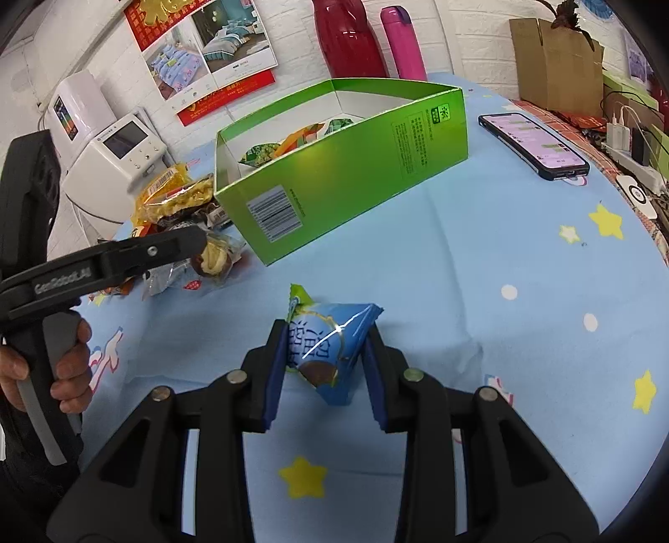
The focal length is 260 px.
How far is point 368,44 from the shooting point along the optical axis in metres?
0.393

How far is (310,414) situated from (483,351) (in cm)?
8.9

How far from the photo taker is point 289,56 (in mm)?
517

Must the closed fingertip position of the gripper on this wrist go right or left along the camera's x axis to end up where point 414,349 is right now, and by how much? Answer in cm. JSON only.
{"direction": "right", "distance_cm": 4.4}

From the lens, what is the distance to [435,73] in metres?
0.488

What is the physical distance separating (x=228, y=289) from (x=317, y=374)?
120 mm

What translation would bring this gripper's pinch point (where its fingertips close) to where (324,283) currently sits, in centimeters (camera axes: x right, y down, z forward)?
(0.0, -2.3, 3.2)

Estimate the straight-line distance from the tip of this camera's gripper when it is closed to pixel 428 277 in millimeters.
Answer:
66

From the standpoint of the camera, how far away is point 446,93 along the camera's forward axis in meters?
0.150

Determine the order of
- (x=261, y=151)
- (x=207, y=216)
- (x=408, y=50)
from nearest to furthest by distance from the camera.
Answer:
(x=207, y=216)
(x=261, y=151)
(x=408, y=50)

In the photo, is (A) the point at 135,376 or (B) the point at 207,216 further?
(B) the point at 207,216

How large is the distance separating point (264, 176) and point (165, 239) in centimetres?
6.9

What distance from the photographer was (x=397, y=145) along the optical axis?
16.6 centimetres

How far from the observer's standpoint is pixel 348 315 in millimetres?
101

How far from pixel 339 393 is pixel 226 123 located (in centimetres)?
82.6

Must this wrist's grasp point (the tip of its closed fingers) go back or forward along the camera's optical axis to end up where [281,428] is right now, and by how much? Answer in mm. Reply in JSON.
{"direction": "back", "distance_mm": 21}

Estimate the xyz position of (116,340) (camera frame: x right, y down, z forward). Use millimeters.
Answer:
(-226, 85, 205)

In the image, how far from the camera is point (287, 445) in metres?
0.102

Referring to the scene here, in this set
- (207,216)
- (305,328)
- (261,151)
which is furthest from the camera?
(261,151)

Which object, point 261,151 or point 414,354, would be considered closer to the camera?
point 414,354

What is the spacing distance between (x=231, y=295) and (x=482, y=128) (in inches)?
12.59

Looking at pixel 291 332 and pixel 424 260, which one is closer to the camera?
pixel 291 332

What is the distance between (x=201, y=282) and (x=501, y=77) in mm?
840

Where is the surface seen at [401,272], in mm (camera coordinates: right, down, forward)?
(46, 6, 147)

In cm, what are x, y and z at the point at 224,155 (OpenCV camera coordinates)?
(-11.8, -12.8, 27.4)

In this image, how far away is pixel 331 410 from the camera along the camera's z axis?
0.355 feet

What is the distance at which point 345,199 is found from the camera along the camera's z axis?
0.180 m
